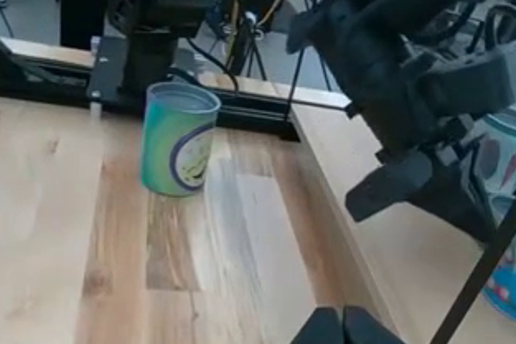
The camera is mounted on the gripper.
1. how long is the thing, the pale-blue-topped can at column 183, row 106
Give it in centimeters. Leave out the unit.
10.3
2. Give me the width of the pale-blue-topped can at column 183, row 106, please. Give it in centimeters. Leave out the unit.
6.0
